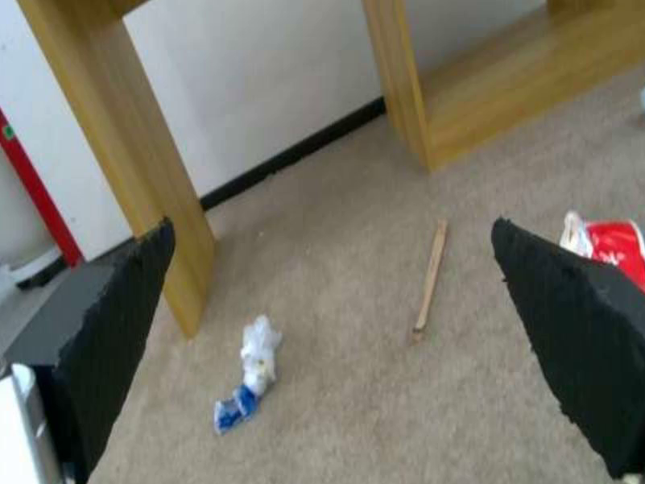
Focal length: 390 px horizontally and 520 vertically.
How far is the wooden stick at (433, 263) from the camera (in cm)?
77.4
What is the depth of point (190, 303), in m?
0.983
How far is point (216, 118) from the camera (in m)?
1.444
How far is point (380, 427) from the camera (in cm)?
57.6
